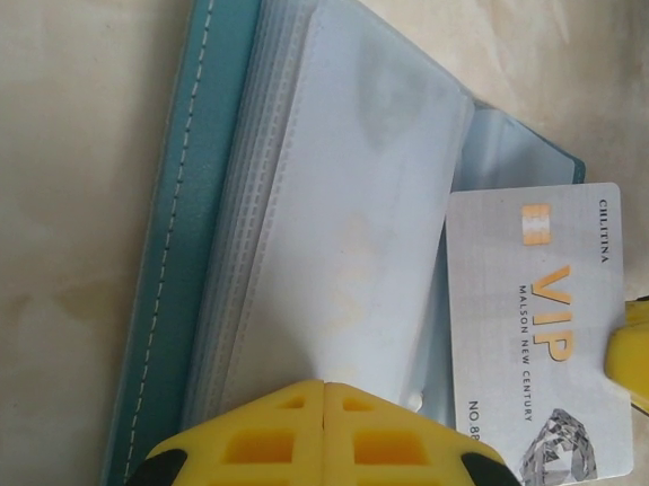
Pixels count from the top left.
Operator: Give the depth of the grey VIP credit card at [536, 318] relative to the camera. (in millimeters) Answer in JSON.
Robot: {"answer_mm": 126}
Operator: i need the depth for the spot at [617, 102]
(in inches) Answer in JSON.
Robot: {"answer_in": 8.4}
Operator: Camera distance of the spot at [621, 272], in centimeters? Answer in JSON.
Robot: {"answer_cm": 12.9}
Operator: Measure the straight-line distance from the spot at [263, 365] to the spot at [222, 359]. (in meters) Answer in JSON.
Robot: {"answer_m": 0.008}
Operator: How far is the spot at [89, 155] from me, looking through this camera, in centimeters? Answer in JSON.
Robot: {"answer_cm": 7.5}
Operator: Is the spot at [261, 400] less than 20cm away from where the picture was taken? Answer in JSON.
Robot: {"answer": true}
